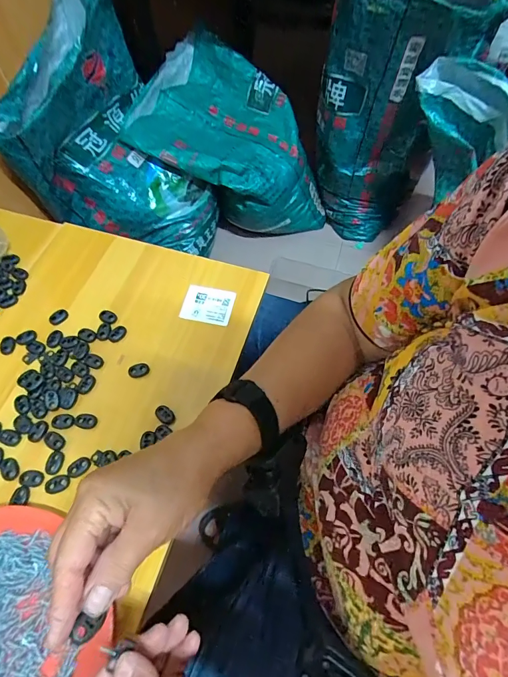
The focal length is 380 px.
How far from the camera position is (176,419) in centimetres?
38.6

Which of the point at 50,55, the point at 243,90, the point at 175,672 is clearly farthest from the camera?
the point at 243,90

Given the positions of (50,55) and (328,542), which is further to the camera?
(50,55)

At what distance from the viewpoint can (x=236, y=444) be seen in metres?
0.275

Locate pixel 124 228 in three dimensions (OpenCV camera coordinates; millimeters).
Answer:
(-324, -276, 948)

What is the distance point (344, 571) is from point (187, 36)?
1.152 meters

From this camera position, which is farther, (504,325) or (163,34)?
(163,34)

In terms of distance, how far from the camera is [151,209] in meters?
0.941

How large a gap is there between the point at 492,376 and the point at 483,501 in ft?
0.201

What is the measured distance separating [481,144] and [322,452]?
83.0cm

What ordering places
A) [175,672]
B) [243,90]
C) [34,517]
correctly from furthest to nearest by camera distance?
1. [243,90]
2. [34,517]
3. [175,672]

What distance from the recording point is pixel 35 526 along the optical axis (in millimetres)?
321

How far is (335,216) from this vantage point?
1152mm

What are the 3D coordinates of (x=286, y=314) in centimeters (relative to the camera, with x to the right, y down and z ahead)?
(5.0, -3.7, 57.2)

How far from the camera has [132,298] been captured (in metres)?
0.461

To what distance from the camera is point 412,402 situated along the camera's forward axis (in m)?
0.227

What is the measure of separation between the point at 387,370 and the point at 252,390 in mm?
107

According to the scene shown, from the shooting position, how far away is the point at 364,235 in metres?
1.165

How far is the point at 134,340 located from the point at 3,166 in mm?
589

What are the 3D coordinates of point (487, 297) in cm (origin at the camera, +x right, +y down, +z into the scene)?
(12.4, -2.2, 20.0)

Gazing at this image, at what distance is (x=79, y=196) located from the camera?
894 millimetres

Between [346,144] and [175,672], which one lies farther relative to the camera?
[346,144]

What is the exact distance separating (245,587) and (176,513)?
0.270 m
